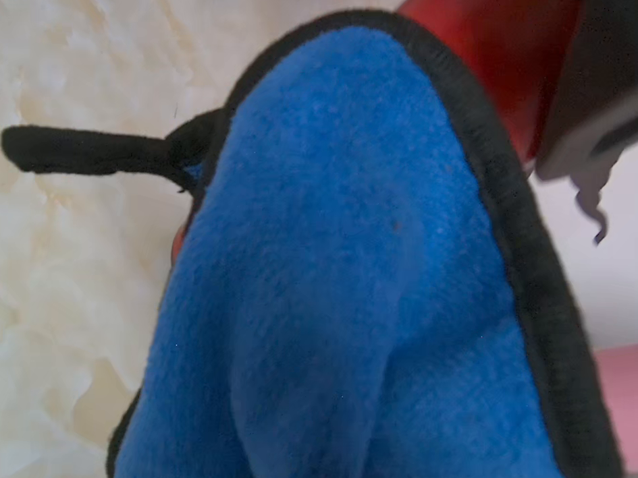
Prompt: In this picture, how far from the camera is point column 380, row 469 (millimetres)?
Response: 90

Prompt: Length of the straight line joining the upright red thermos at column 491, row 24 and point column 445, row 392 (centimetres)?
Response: 7

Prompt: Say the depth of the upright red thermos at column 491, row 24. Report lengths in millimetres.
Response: 102

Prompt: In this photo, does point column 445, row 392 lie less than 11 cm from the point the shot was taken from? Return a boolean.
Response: True

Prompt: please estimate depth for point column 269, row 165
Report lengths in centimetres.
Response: 9

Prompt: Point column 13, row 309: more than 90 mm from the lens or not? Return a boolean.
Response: True

